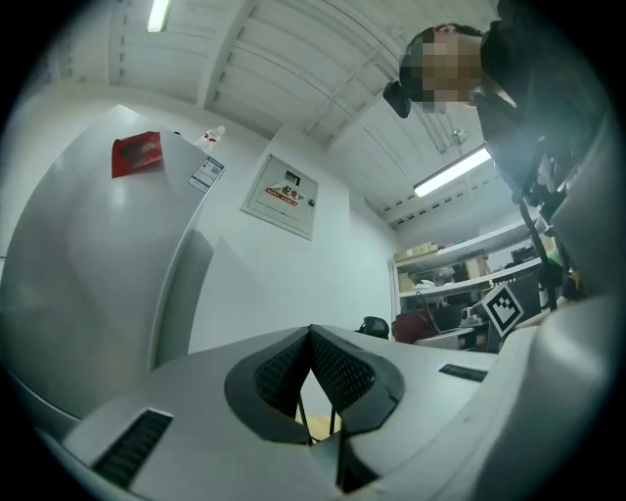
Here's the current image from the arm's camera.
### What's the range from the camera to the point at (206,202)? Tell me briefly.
Roughly 824 millimetres.

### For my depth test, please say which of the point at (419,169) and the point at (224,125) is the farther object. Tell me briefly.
That would be the point at (419,169).

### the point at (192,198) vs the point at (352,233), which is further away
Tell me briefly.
Farther: the point at (352,233)

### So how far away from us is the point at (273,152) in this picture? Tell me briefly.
It's roughly 1013 millimetres from the lens.

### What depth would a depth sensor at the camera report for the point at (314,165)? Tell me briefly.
1260 millimetres or so.

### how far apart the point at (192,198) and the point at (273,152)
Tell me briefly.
~925 millimetres

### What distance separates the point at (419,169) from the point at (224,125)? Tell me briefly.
Looks like 2373 millimetres.

